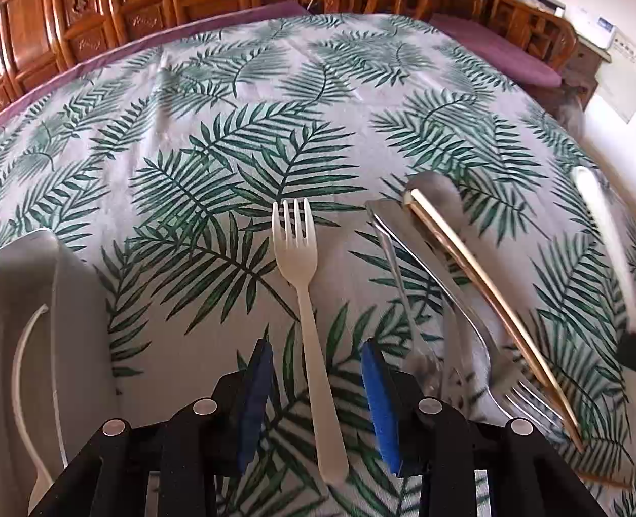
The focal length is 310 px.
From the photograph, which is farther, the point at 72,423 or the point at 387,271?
the point at 387,271

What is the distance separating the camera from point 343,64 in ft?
1.069

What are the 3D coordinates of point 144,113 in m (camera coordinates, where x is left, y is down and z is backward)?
(0.182, -0.155, -0.267)

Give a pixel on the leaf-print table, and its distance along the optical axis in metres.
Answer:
(217, 138), 0.240 metres

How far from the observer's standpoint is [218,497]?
11.3 cm

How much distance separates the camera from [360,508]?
113 mm

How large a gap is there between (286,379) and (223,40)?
1.543 feet

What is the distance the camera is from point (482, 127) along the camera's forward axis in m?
0.272

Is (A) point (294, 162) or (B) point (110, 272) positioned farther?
(A) point (294, 162)

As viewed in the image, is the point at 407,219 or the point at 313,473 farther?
the point at 407,219

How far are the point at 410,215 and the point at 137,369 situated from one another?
0.190 metres

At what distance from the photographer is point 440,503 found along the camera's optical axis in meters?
0.045

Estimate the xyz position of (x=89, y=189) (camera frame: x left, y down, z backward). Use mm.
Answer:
(196, -62, -211)

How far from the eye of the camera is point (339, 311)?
0.167 m

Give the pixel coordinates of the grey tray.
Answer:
(79, 300)

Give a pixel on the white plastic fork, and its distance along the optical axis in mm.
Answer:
[306,300], 167 mm

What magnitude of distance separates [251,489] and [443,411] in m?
0.105

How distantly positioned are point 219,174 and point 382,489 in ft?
0.743

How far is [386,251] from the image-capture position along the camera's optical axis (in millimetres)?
188

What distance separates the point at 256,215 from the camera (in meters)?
0.198

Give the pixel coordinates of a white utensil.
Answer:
[17,382]
